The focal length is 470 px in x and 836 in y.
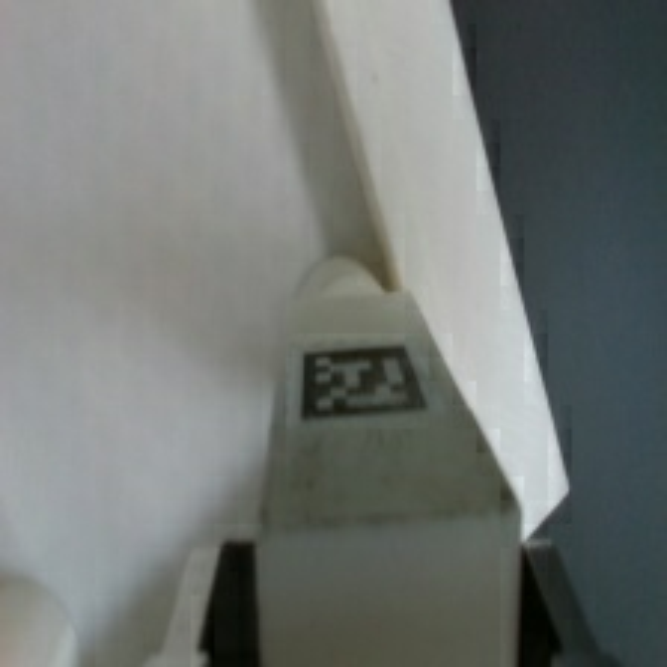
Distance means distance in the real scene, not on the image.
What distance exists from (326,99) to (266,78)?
1.8 centimetres

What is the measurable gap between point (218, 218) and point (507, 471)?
0.305 ft

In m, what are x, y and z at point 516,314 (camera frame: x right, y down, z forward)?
(0.048, -0.002, 0.126)

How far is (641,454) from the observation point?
166 millimetres

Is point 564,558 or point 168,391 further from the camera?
point 564,558

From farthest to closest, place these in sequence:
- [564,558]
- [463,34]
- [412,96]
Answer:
[564,558]
[463,34]
[412,96]

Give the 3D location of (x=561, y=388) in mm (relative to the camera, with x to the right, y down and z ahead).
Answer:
(76, 12, 161)

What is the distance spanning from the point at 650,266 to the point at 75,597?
19.8 centimetres

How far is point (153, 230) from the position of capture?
14.0 cm

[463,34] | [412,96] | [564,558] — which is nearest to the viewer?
[412,96]

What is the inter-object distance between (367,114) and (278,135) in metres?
0.04

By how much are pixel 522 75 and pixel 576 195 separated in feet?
0.09

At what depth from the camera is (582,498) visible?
166 millimetres

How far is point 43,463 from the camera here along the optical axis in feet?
0.47

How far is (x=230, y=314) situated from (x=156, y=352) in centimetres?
2.3

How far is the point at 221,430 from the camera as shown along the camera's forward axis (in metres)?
0.15

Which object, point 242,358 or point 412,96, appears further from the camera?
point 242,358

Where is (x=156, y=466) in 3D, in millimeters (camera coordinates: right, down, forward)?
(-57, 24, 148)

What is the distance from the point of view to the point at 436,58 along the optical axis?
0.12 metres

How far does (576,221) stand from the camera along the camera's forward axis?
0.15 m

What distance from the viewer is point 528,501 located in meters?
0.13

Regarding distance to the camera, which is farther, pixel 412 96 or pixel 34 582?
pixel 34 582

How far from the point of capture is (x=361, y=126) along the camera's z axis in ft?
0.38
